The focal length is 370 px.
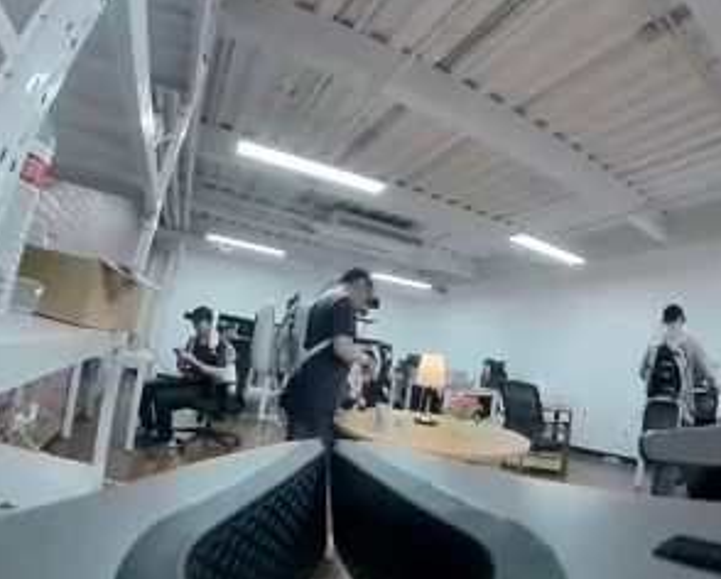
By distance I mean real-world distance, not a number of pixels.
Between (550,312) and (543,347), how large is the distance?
472mm

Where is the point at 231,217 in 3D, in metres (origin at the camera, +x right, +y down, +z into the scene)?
(-1.667, -0.924, 4.549)

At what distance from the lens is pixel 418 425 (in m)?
1.802

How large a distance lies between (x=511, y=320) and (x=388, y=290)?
1.828 m

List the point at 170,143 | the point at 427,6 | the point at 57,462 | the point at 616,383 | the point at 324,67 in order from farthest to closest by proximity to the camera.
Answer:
1. the point at 616,383
2. the point at 324,67
3. the point at 427,6
4. the point at 170,143
5. the point at 57,462

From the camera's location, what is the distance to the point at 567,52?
1.854 m

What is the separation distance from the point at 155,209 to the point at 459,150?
2839 millimetres

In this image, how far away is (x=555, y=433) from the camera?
3.558 meters

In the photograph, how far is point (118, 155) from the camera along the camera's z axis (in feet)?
2.235

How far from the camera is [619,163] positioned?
289.4 centimetres

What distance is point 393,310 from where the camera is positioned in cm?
578.9

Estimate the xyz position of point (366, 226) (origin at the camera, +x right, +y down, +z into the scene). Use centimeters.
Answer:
(8.4, -81.5, 477.4)

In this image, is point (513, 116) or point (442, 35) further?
point (513, 116)

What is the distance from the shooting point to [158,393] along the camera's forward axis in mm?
2680

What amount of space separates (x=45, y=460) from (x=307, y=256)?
4374 mm

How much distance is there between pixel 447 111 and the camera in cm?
225.6

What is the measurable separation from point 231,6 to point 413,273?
163.39 inches

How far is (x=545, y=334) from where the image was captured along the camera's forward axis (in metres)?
4.797

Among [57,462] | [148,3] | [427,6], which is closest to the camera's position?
[148,3]

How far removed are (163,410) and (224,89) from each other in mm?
2664

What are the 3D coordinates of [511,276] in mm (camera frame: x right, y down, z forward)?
(2198, -170, 5241)

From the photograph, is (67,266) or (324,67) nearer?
(67,266)

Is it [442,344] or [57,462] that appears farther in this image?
[442,344]
